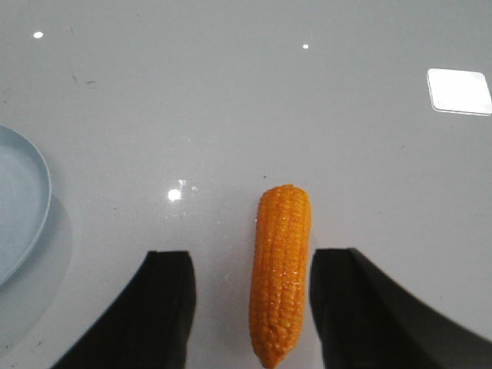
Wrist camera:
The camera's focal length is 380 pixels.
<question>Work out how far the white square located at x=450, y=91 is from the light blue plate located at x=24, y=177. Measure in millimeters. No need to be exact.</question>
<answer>Roughly 458 millimetres in a straight line.</answer>
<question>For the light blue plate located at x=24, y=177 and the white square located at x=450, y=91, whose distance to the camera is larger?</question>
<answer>My answer is the white square.</answer>
